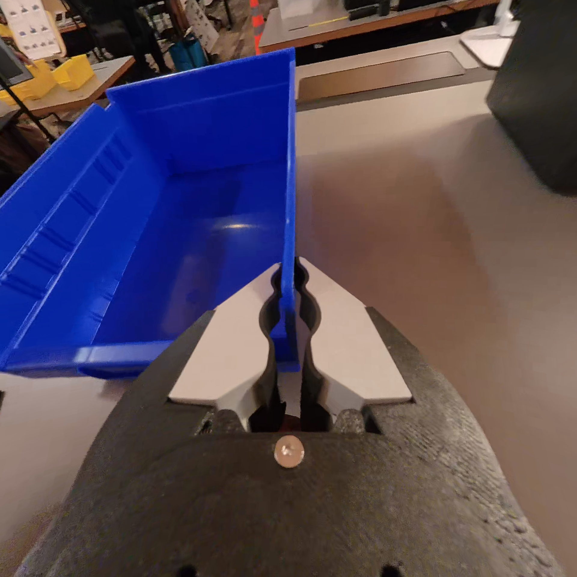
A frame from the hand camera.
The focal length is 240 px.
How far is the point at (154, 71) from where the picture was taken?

about 120.7 inches

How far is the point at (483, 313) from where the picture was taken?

about 6.9 inches

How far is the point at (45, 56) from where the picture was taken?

about 67.6 inches

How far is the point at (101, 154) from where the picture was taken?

about 9.7 inches

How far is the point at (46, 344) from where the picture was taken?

about 7.2 inches

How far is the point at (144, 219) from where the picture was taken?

about 11.5 inches

